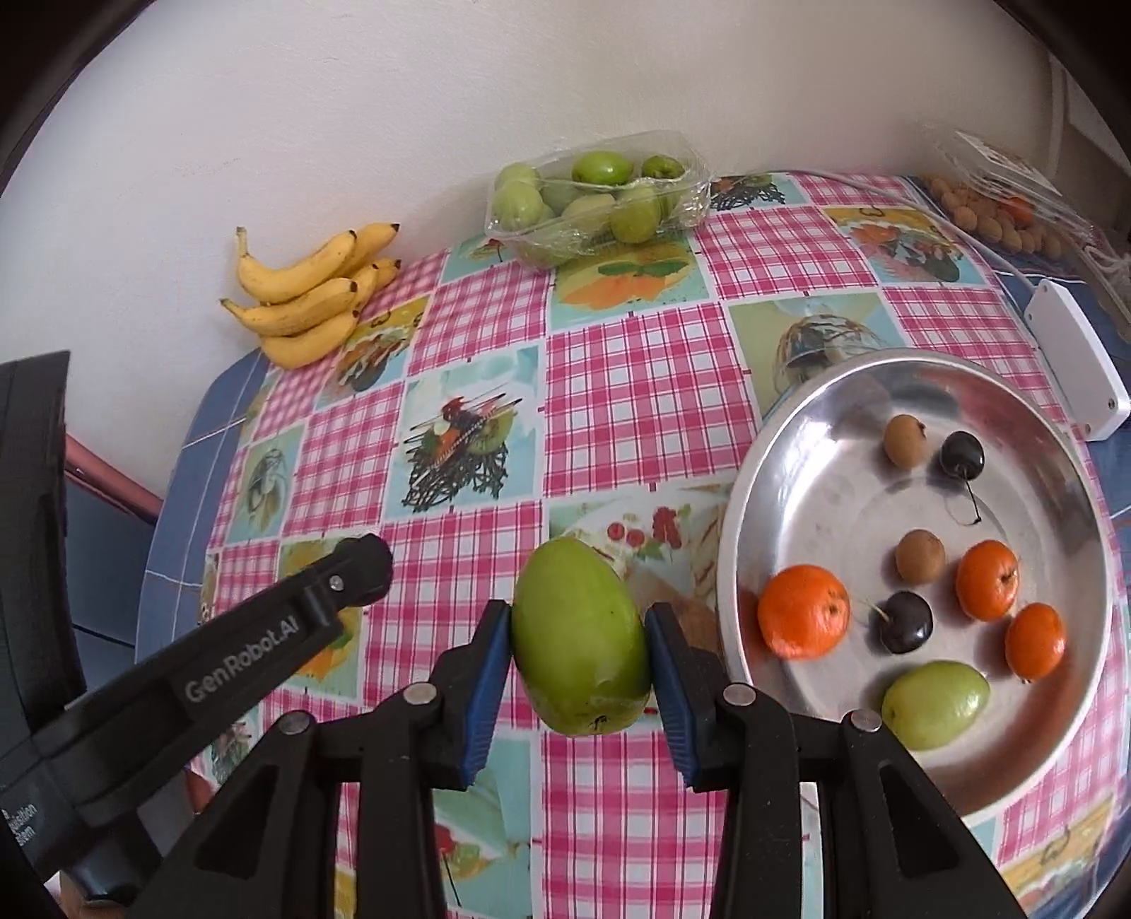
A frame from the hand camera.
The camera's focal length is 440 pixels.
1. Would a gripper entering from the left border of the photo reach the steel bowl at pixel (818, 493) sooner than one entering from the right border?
no
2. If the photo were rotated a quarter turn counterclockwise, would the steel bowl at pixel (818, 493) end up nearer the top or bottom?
top
